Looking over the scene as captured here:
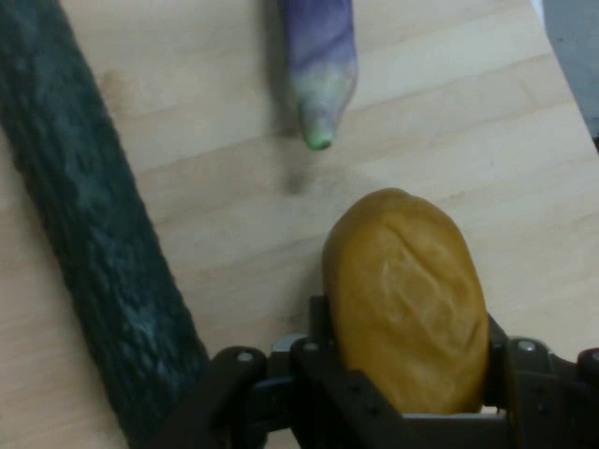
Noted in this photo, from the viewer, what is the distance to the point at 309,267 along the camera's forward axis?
210 mm

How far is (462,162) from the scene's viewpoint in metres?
0.216

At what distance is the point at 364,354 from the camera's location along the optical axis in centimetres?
13.5

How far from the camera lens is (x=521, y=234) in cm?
21.2

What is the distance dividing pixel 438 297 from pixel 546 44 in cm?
13.8

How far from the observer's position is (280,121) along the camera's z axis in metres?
0.218

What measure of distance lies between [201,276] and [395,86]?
10.4cm

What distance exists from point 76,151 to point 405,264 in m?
0.112

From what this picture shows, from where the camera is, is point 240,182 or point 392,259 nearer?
point 392,259

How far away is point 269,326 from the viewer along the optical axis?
0.206 metres

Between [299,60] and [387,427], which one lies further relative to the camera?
[299,60]

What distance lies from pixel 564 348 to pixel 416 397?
0.102 m

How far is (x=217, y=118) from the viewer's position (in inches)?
8.59

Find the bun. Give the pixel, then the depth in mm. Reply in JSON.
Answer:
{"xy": [404, 298], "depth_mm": 137}

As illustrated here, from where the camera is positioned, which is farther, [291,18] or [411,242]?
[291,18]

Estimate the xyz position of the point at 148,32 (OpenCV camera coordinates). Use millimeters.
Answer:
(-59, -75, 224)

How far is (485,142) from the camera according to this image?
8.54 inches

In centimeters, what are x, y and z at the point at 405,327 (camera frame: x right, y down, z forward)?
(2.5, 2.5, 13.5)
